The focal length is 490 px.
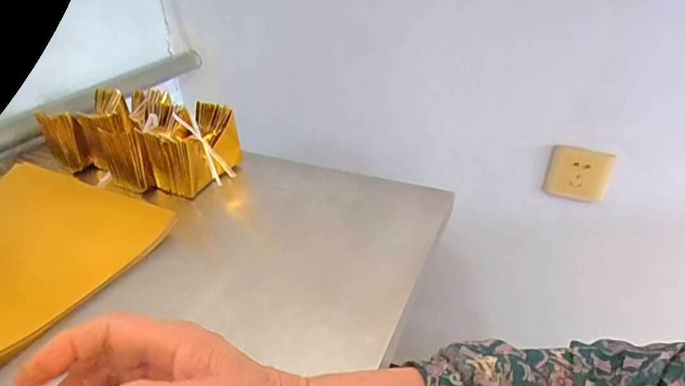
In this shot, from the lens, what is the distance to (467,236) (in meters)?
0.894

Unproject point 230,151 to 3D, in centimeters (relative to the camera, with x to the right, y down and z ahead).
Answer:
(-14.1, -5.2, 61.5)

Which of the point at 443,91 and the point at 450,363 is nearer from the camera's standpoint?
the point at 450,363

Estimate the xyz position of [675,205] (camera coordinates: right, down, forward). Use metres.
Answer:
(0.508, 0.019, 0.743)

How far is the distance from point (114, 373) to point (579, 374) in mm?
287

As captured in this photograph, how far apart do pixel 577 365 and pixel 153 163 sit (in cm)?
46.7

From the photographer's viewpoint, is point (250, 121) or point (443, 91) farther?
point (250, 121)

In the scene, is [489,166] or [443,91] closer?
[443,91]

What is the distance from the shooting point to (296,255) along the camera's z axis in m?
0.481

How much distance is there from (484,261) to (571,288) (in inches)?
6.77

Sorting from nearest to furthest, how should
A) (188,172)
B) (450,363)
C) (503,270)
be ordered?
(450,363)
(188,172)
(503,270)

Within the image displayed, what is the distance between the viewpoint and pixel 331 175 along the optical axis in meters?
0.584

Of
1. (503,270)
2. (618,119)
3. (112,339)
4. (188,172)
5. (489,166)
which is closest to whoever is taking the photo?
(112,339)

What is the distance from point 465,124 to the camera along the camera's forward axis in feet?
2.356

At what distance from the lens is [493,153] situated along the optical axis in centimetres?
78.6

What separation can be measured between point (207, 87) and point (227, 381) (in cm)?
81.4

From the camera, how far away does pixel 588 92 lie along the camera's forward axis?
59.9 centimetres

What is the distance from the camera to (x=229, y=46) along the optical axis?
2.861ft

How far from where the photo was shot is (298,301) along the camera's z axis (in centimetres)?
42.4

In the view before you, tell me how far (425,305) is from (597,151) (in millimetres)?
457

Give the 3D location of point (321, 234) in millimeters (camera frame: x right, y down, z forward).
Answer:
(-22, 43, 500)

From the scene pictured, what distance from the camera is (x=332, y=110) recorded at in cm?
88.3

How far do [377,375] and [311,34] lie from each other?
0.560 metres
